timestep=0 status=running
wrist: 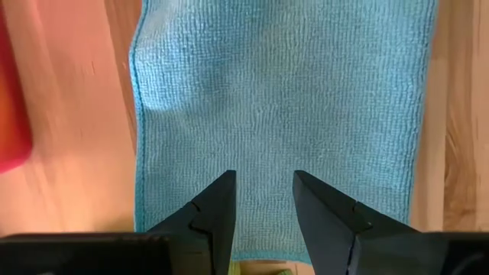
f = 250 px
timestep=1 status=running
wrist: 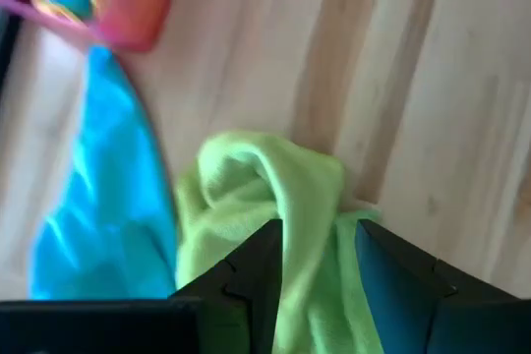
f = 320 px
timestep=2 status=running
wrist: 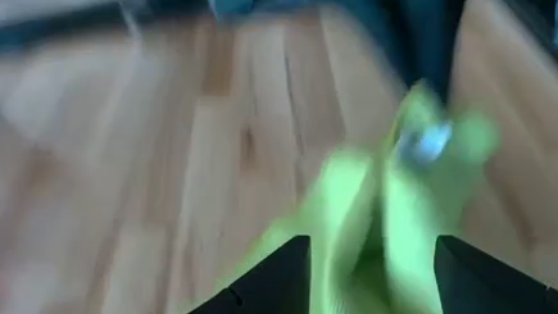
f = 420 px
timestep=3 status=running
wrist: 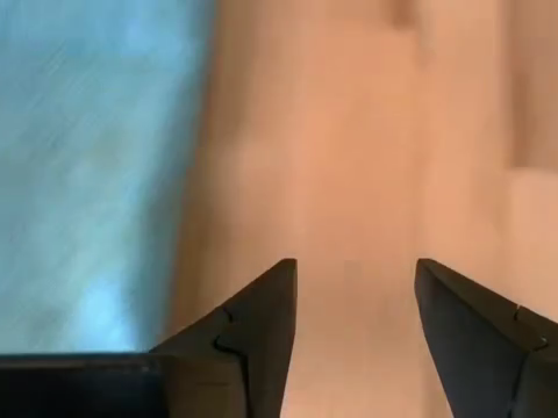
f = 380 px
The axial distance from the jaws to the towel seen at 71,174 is 0.9 in.
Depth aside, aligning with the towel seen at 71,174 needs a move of 3.7 in to the left and 1.0 in up.
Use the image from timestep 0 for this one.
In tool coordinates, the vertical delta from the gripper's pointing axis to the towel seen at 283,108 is 1.0 in up.
